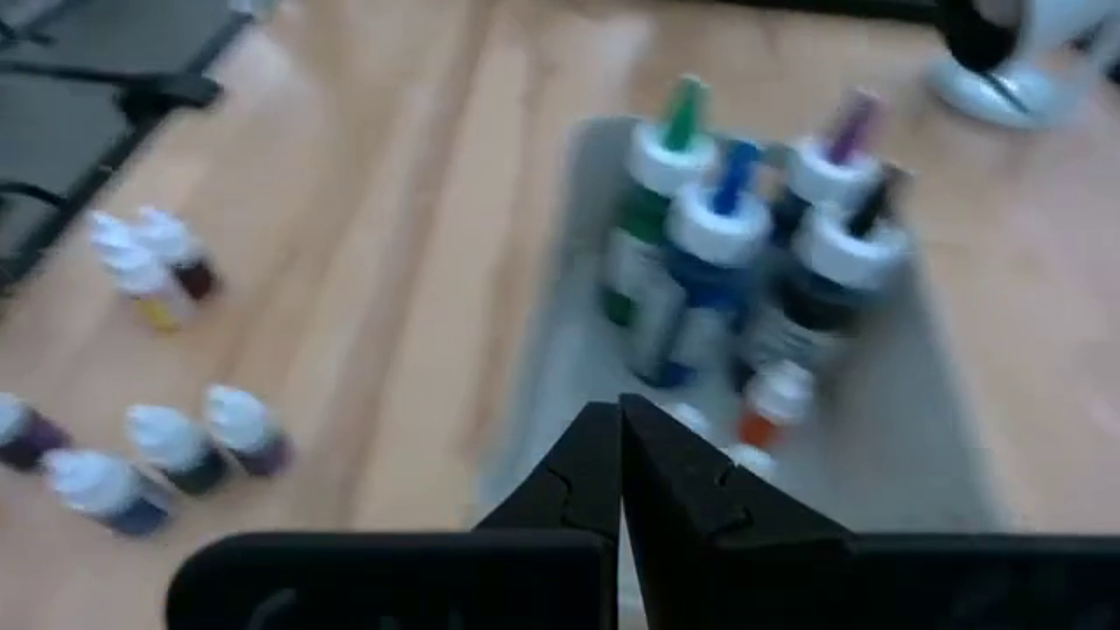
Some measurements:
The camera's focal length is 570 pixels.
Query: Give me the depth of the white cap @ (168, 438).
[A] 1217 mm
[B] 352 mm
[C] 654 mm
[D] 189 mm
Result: [D]
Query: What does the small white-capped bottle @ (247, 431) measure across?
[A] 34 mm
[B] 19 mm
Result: [B]
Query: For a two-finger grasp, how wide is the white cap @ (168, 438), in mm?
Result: 18 mm.
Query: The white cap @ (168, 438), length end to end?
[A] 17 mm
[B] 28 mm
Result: [B]
